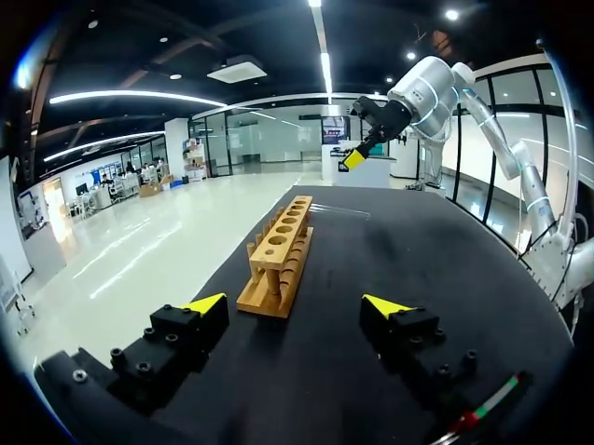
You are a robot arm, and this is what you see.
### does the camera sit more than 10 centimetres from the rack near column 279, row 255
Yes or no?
Yes

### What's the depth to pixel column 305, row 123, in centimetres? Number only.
538.3

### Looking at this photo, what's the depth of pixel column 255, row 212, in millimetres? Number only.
3195

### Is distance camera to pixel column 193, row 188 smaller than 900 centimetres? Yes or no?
Yes

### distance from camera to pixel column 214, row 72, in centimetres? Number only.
268.3

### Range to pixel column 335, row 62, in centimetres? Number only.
289.4

